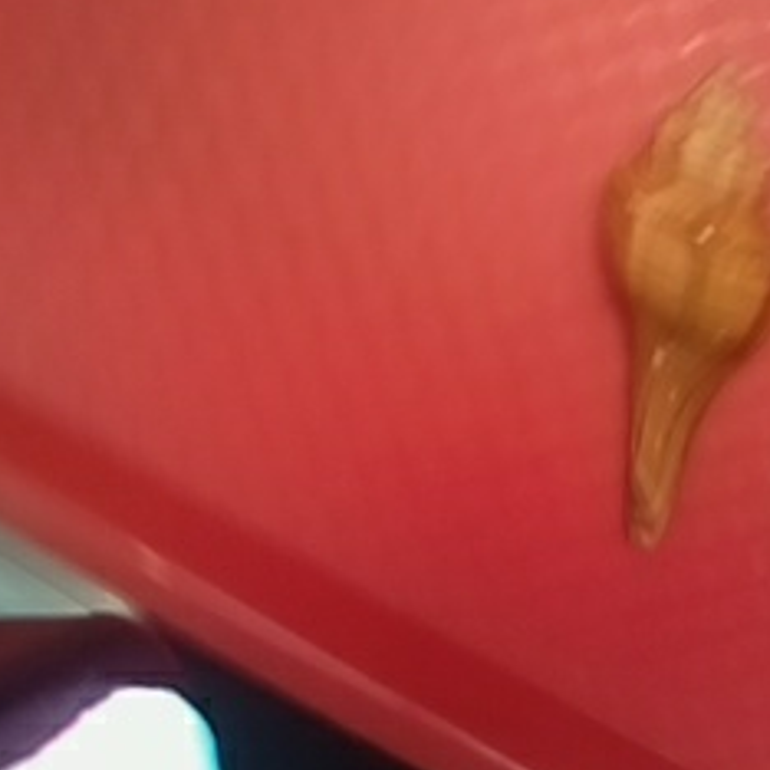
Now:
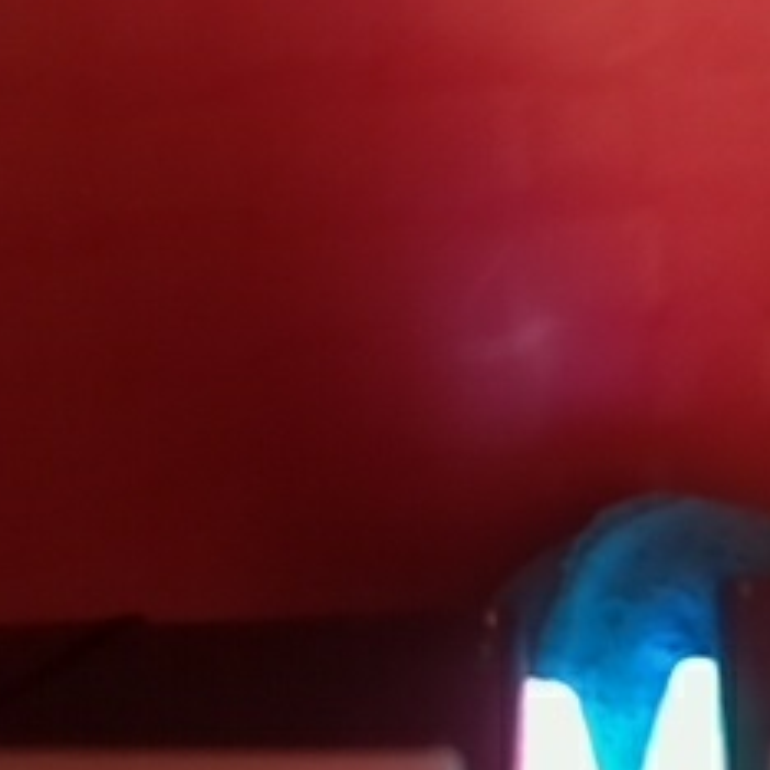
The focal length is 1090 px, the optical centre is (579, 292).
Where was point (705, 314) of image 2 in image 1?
out of view
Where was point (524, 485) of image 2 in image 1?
out of view
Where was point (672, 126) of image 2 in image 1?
out of view
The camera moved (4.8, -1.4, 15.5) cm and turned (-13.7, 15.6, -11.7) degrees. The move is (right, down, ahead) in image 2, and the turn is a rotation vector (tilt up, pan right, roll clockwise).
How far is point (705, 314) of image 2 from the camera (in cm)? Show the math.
Same point in image 1: out of view, so can't triangulate
Depth by eye ≈ 7.2 cm
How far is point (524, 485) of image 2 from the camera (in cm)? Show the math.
Same point in image 1: out of view, so can't triangulate
Depth by eye ≈ 7.3 cm
